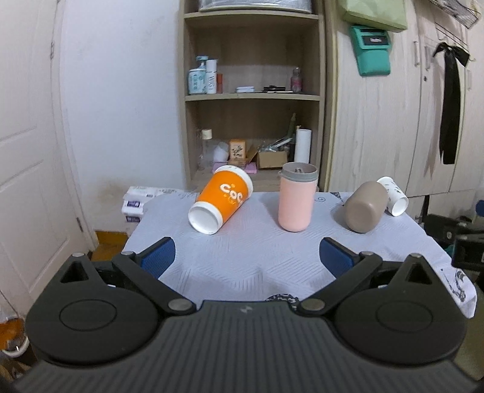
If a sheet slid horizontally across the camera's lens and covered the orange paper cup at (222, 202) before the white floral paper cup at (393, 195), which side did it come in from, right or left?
Left
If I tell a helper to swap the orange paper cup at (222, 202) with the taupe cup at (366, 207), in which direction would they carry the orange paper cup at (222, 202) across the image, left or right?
Right
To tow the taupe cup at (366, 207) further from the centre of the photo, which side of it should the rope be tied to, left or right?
Right
